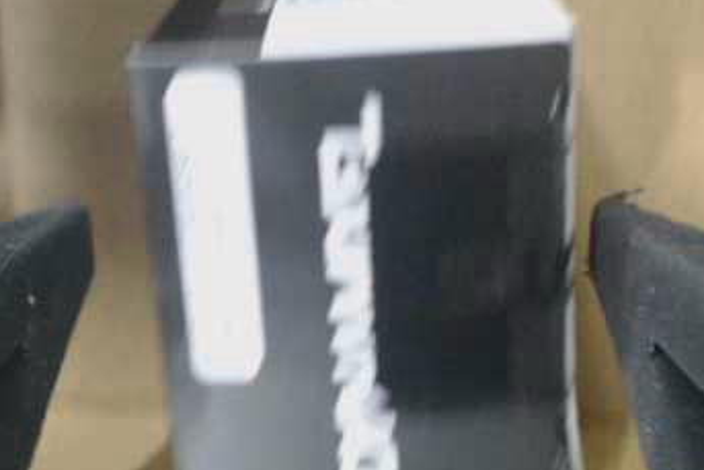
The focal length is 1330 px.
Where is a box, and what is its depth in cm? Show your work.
Pixel: (354, 122)
Endpoints: (156, 254), (572, 232)
Size in pixels = √((572 − 156)² + (254 − 232)²) = 417 px
Actual size ≈ 4.6 cm
Distance from the camera = focal length × actual size / size in pixels = 1330 × 4.6 / 417 = 14.7 cm
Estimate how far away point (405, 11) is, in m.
0.156
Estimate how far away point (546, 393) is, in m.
0.155
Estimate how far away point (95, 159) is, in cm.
19.8
